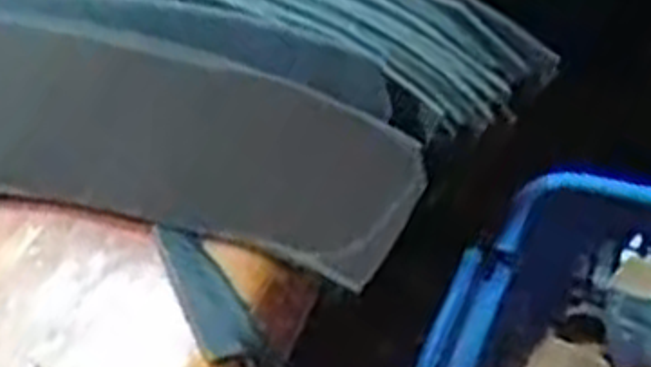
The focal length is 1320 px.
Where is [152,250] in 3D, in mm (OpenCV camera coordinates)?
(-78, 30, 601)

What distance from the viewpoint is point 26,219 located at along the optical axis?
603 millimetres

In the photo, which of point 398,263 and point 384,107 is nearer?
point 384,107

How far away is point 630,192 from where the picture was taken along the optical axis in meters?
0.793

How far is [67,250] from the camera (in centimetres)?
59.9

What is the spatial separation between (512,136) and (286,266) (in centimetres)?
12.3

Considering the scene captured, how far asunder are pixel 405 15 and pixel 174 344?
7.62 inches

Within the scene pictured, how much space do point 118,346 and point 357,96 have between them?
5.74 inches

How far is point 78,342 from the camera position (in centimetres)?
55.2

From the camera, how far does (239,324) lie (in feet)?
1.858

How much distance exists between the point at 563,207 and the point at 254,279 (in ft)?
0.877

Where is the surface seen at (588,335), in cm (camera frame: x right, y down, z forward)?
(15.6, 9.0, 79.1)

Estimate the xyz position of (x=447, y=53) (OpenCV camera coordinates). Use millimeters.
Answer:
(58, -62, 624)

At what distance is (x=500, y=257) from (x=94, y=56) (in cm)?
26.9

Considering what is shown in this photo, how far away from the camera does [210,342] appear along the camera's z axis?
561mm

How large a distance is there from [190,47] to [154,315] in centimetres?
11.8

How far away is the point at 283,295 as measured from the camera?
60.1cm

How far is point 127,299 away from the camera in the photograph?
577mm

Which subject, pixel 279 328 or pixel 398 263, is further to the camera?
pixel 398 263

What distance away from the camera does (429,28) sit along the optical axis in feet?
2.061
